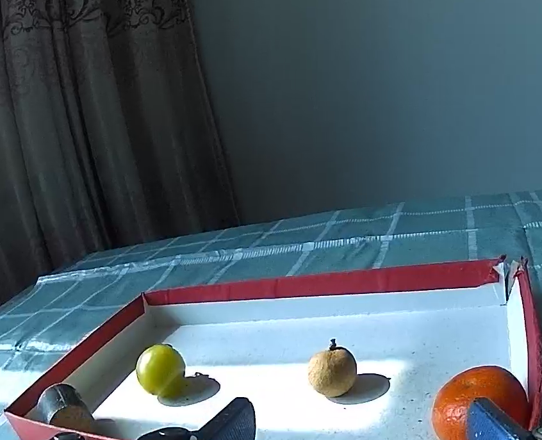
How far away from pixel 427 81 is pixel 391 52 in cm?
11.5

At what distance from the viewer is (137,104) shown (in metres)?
1.283

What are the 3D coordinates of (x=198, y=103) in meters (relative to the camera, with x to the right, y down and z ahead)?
(-0.224, -0.353, 1.421)

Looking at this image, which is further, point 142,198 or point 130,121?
point 130,121

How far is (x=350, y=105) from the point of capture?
1.195 meters

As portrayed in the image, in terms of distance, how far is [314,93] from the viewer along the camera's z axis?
48.97 inches

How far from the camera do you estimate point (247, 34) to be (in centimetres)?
130.3

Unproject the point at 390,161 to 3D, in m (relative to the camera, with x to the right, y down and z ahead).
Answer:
(0.295, -0.150, 1.180)

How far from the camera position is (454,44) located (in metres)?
0.997

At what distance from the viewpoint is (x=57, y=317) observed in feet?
1.754

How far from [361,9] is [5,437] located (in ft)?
3.705

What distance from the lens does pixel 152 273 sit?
1.979ft

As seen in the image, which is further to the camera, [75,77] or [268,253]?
[75,77]

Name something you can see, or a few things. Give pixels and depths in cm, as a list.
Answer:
- longan (332,371): 25.6 cm
- green tomato (161,369): 29.9 cm
- dark cylinder (63,407): 26.3 cm

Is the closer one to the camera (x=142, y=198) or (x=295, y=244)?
(x=295, y=244)

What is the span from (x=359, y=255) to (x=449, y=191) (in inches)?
28.59

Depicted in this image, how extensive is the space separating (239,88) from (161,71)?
9.13 inches

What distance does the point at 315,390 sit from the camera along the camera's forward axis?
0.853ft
